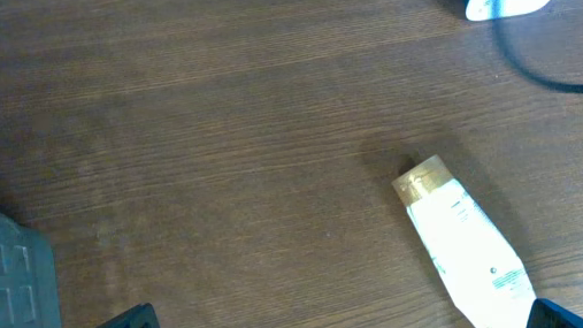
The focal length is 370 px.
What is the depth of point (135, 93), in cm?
36.5
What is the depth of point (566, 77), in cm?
38.0
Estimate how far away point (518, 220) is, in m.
0.353
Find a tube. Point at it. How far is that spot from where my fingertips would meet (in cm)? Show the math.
Where the fingertips would meet: at (342, 323), depth ~ 9.5 cm
Tube: at (476, 260), depth ~ 30.6 cm
Forward = object depth - fingertip depth = 30.6 - 9.5 = 21.1 cm
Right of the fingertips ~ 10.8 cm
Down from the fingertips ~ 2.4 cm
Distance = sqrt(forward**2 + right**2 + down**2) = sqrt(21.1**2 + 10.8**2 + 2.4**2) = 23.8 cm
